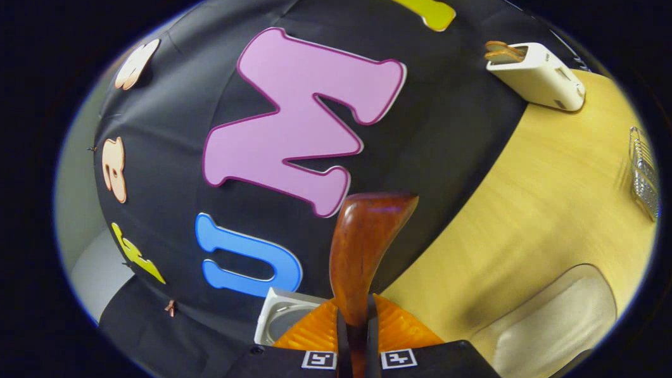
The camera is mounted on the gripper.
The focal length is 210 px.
farther one between the wooden spoon @ (x=361, y=254) and the spot at pixel (x=448, y=299): the spot at pixel (x=448, y=299)
farther one between the spot at pixel (x=255, y=151) and the spot at pixel (x=449, y=256): the spot at pixel (x=449, y=256)
farther one between the spot at pixel (x=386, y=75) and the spot at pixel (x=274, y=256): the spot at pixel (x=274, y=256)
the spot at pixel (x=274, y=256) → the spot at pixel (x=255, y=151) length: 11.1 in
the spot at pixel (x=452, y=85) depth from viewpoint: 12.4 in
3D distance between the wooden spoon @ (x=361, y=254) and the spot at pixel (x=386, y=75): 13.7 in
